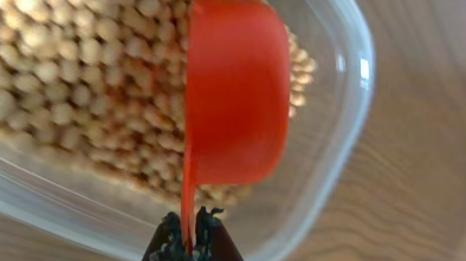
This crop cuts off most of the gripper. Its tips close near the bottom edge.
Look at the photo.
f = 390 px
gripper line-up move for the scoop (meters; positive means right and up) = 0.015, 0.041
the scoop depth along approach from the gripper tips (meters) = 0.026
